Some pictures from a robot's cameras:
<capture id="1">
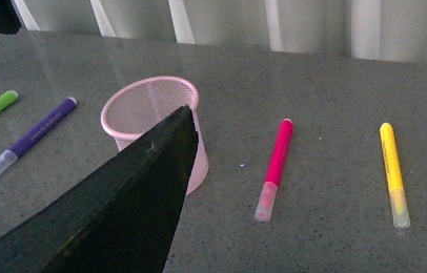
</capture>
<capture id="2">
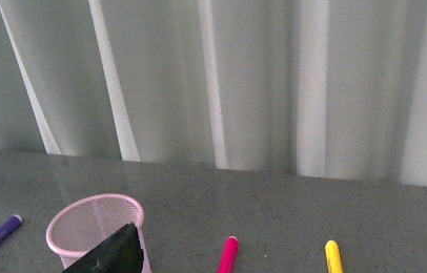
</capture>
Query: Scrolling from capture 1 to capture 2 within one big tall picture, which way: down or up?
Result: Up
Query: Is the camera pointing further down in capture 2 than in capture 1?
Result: No
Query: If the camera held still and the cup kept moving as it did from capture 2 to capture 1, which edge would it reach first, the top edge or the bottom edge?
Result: The top edge
